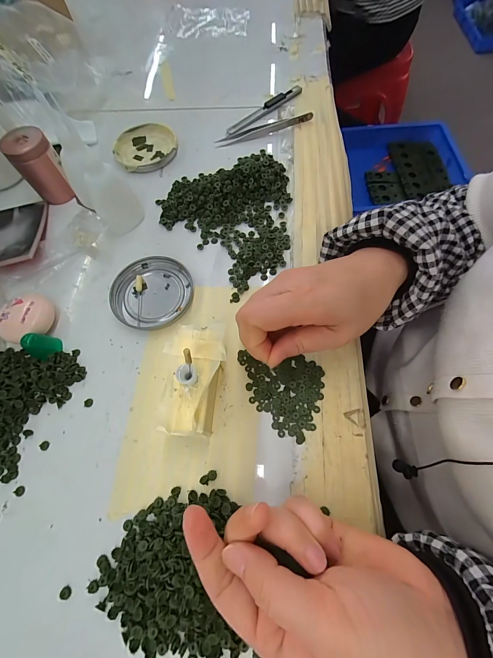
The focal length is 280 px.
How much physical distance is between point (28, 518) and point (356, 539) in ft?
0.773

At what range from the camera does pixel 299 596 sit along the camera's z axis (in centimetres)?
13.1

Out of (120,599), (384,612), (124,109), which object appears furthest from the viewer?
(124,109)

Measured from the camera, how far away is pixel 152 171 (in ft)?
1.164

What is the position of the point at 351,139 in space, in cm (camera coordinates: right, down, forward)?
(35.2, -63.4, 95.0)

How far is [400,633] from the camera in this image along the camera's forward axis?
0.119 m

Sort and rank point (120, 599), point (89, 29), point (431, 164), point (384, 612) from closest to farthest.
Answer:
point (384, 612) → point (120, 599) → point (89, 29) → point (431, 164)

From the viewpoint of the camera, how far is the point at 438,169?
923mm

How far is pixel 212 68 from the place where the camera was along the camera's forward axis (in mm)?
521

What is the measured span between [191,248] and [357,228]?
16.7 cm

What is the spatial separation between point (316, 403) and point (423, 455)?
122mm

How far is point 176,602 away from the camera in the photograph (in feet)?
0.587

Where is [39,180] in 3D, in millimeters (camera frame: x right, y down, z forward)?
(-231, -165, 317)

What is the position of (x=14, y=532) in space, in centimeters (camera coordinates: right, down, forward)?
(-17.3, 15.2, 21.2)

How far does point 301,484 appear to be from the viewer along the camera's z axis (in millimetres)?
214

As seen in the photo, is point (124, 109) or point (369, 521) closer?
point (369, 521)

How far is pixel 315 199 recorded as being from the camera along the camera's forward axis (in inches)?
12.33

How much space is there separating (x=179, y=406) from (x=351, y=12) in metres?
1.199

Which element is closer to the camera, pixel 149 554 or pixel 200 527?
pixel 200 527

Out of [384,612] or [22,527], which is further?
[22,527]

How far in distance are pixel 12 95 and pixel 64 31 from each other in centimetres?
17.0

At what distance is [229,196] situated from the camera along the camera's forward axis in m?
0.315

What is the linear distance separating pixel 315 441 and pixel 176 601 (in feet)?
0.447
